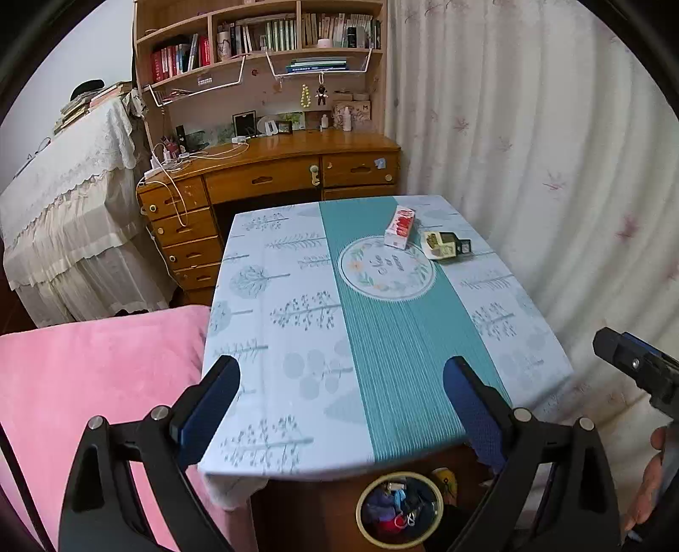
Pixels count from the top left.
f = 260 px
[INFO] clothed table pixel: (x=272, y=323)
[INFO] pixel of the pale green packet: (x=437, y=245)
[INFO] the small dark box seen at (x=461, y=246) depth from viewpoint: 20.0 inches
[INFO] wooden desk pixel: (x=272, y=170)
